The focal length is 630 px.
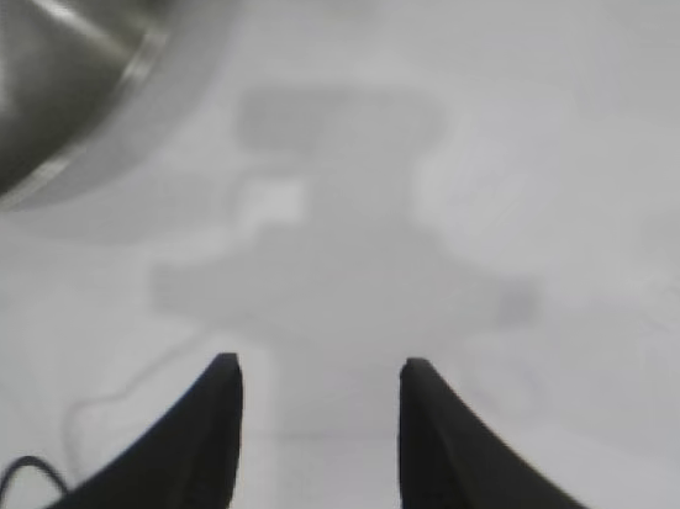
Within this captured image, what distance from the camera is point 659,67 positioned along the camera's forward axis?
0.888ft

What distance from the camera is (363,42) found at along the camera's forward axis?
27.4 cm

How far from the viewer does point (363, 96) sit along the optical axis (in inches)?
10.93

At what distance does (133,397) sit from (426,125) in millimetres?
185

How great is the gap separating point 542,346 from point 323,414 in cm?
10.5

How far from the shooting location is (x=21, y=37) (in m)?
0.280

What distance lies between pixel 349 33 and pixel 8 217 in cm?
17.7

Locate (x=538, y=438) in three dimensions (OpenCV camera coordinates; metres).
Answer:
(0.091, 0.084, 0.297)

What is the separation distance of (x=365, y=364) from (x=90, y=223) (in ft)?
0.468

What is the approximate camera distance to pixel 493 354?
29.2 cm

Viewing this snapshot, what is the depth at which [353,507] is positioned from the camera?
11.97 inches

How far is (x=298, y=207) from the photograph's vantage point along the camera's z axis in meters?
0.286

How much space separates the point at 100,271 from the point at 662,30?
268 mm

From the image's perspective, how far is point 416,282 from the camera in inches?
11.37

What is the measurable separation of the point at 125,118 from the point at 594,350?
23.6 centimetres

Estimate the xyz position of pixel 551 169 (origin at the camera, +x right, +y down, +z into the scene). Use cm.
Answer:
(9.2, -3.7, 27.9)

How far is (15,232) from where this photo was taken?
292 millimetres

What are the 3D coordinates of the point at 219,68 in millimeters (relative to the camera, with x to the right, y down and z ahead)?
(-54, -83, 278)
